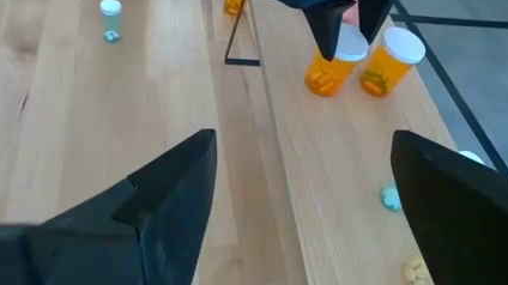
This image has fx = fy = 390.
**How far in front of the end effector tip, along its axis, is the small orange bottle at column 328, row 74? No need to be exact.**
About 0.28 meters.

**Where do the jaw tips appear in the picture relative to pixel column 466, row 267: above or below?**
Above.

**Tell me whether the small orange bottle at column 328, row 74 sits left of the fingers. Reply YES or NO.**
NO.

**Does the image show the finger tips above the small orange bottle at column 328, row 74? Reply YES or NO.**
NO.

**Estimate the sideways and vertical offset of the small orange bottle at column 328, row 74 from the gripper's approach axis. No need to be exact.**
Right 0.05 meters and down 0.07 meters.

